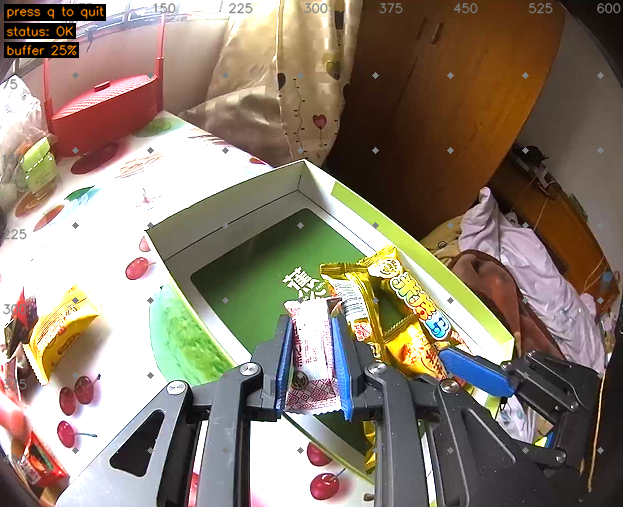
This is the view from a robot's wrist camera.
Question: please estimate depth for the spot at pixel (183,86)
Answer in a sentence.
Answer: It's 17.1 inches away.

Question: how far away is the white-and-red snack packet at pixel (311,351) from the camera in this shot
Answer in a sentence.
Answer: The depth is 4.3 inches.

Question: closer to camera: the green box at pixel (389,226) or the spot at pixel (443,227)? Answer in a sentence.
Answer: I'd say the green box at pixel (389,226).

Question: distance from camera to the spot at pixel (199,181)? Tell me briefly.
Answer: Close to 8.2 inches.

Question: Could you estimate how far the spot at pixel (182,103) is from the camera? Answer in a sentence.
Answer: The depth is 18.5 inches.

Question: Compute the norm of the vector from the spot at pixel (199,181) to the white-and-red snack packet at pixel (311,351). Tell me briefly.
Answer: About 7.5 inches, straight-line.

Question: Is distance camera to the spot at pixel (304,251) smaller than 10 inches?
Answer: yes

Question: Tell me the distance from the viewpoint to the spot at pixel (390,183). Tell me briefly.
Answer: About 32.9 inches.

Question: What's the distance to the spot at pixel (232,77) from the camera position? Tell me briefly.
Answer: Close to 18.8 inches.

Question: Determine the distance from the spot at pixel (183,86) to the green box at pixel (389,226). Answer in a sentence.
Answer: That's roughly 25.1 inches.

